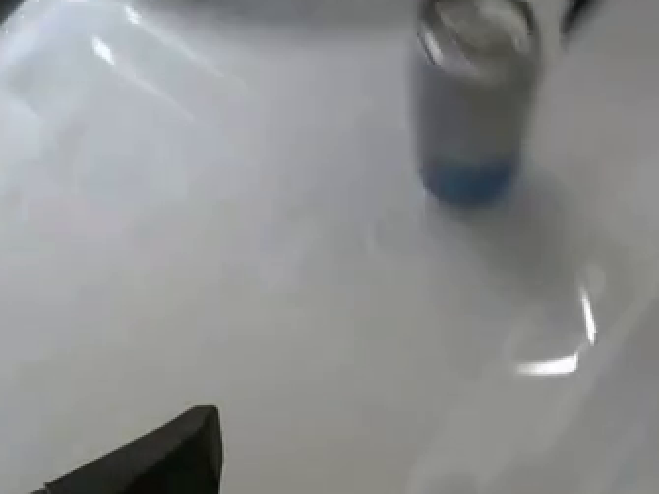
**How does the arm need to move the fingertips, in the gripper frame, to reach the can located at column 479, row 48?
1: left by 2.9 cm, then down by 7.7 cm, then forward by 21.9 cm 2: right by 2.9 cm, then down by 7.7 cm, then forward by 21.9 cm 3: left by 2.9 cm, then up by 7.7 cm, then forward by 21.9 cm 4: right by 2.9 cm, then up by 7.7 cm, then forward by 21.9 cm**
4

